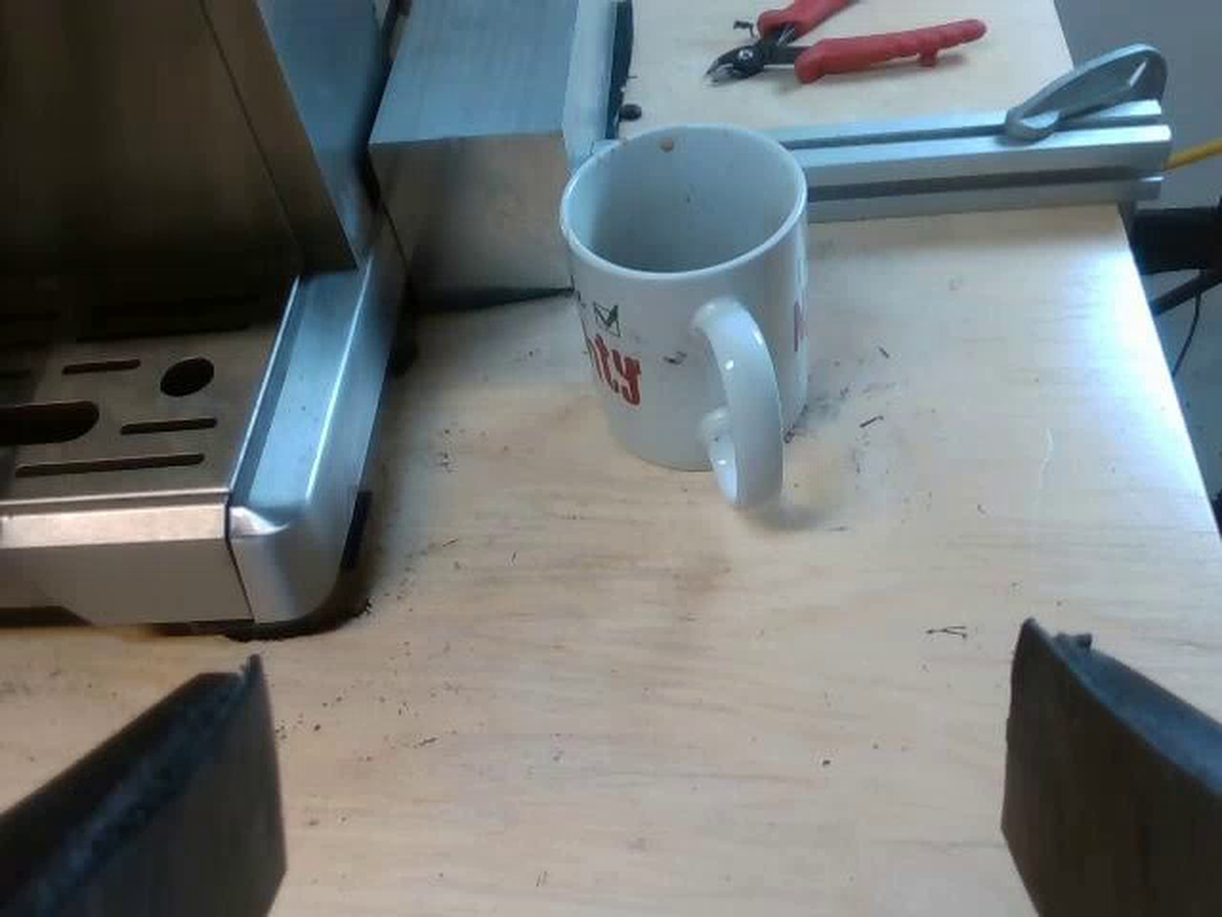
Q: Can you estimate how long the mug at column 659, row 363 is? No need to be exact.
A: 13 cm.
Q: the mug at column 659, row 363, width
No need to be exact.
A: Maybe 8 cm.
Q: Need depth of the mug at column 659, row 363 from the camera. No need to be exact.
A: I'd say 40 cm.
